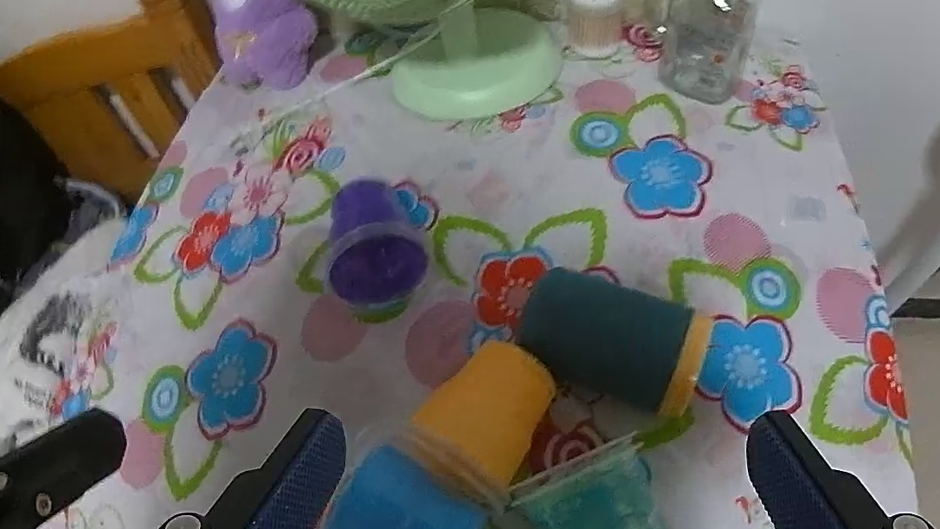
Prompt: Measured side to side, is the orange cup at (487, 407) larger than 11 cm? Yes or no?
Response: no

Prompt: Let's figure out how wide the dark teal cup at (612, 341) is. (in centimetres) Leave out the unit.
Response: 6.4

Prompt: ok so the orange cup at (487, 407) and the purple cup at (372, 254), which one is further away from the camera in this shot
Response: purple cup

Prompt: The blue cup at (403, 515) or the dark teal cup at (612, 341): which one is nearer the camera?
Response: blue cup

